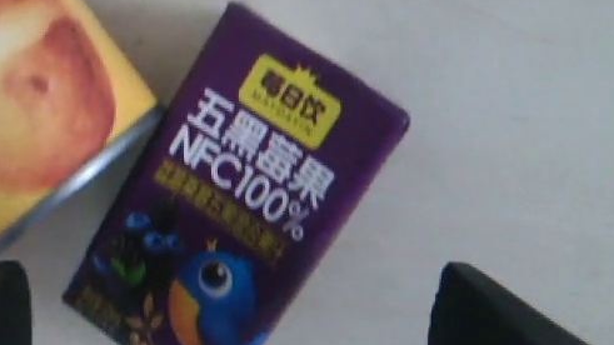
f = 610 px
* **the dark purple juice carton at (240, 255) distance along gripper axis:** 27 millimeters
